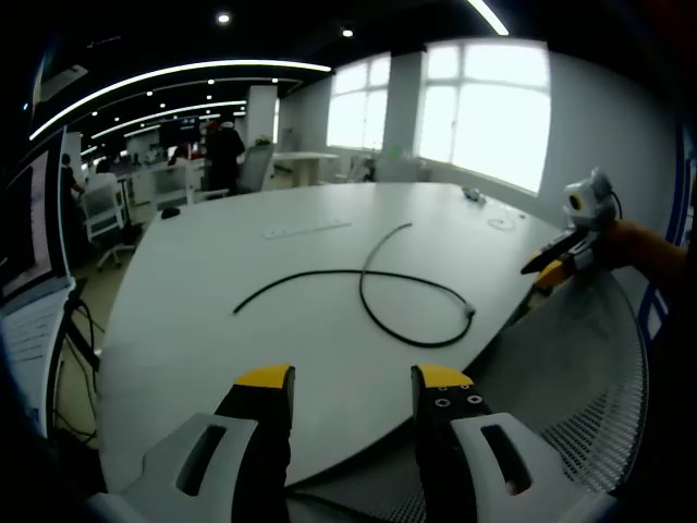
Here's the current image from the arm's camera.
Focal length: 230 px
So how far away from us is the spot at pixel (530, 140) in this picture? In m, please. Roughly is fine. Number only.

1.6

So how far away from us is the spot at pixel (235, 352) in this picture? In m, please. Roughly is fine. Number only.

0.3

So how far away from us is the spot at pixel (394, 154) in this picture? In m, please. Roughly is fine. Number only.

2.7

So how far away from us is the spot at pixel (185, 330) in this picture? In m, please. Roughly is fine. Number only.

0.3

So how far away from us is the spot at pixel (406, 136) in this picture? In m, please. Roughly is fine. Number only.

2.6

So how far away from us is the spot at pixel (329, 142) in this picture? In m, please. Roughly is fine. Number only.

3.9

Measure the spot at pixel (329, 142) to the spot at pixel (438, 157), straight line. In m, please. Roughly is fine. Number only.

2.3

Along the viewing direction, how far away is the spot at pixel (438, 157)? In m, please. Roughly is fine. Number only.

2.5

